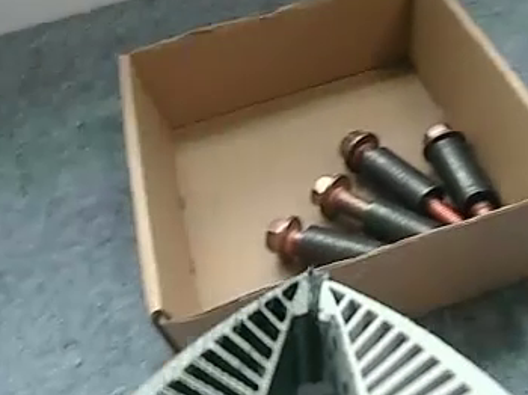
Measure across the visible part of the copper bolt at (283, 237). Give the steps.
Actual size ≈ 1.6 cm
Edges: (283, 217), (283, 258)
Size in pixels = 258 - 217 = 41 px
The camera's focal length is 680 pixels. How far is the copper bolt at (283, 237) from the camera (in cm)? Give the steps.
Depth = focal length · actual size / size in pixels = 680 · 1.6 / 41 = 26.5 cm
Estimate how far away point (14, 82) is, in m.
0.409
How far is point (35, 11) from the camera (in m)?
0.441
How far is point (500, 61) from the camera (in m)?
0.268
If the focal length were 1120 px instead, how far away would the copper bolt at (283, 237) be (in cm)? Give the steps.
Depth = focal length · actual size / size in pixels = 1120 · 1.6 / 41 = 43.7 cm
